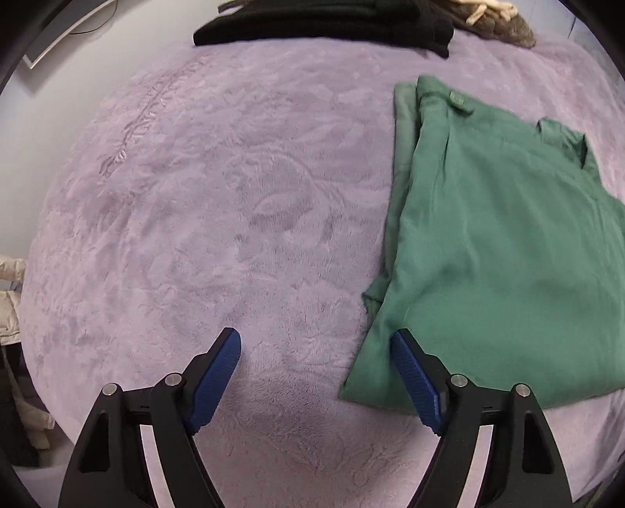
**Question:** Which one's nearer, pixel (393, 118) or pixel (288, 319)? Reply in plain English.
**Answer:** Going with pixel (288, 319).

**Question:** Compute the depth of pixel (277, 158) in camera coordinates. (in inches) Reply in plain English.
**Answer:** It's roughly 7.0 in from the lens.

**Question:** Depth comparison between pixel (476, 230) and pixel (190, 119): which is farther? Reply in plain English.
**Answer:** pixel (190, 119)

**Question:** Let me check the distance from pixel (393, 118) to pixel (288, 319). (in inches) Reply in plain English.
**Answer:** Roughly 7.6 in in a straight line.

